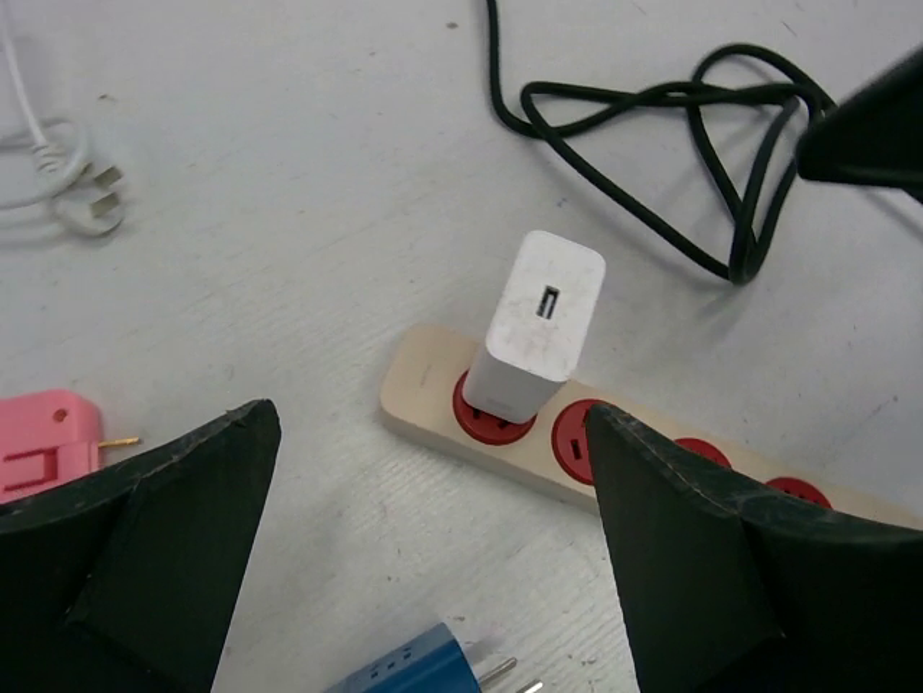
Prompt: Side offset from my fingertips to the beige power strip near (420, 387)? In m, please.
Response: 0.008 m left

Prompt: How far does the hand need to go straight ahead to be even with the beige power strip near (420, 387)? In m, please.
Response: approximately 0.059 m

